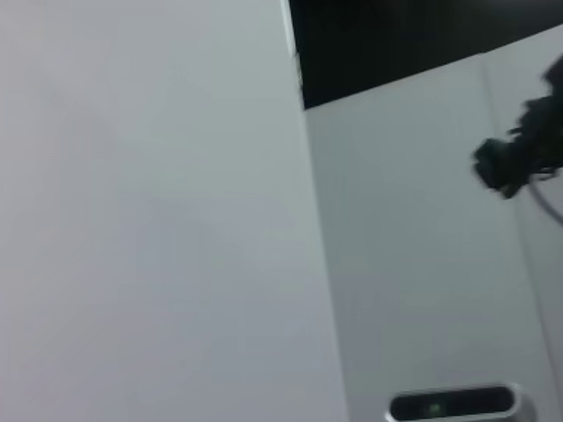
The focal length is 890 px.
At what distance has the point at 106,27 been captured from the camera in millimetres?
1157

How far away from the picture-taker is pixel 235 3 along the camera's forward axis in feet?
3.744

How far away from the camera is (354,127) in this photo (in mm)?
1810

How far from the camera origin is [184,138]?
1087 mm

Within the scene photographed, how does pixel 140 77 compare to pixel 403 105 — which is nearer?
pixel 140 77

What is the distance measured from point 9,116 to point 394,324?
2.674 ft

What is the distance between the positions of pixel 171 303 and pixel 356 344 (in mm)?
697

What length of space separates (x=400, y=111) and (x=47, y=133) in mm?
871

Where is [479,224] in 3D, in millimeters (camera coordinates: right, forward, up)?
(373, 1678, -25)

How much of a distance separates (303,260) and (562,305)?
0.744 m

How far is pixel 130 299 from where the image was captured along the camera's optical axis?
3.350 ft

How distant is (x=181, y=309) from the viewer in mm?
1010

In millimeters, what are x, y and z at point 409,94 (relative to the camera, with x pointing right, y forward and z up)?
(260, 1816, 237)

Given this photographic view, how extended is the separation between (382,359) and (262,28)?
73.3 cm

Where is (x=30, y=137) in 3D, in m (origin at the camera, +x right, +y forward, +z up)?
(-0.310, 1.114, 0.091)

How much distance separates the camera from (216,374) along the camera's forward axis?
0.979 m

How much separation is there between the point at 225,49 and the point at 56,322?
39.1 centimetres

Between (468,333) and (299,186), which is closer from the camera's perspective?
(299,186)

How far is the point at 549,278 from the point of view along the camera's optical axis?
5.267 ft

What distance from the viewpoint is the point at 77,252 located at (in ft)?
3.446

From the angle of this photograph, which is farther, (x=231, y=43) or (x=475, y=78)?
(x=475, y=78)
